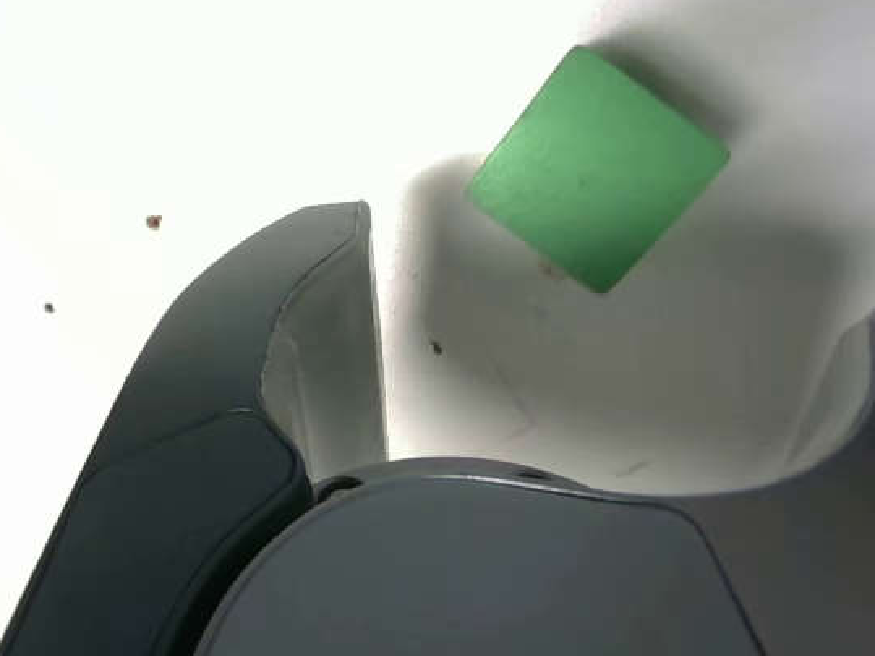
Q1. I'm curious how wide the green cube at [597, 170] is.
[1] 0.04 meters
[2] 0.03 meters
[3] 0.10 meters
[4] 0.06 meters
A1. 1

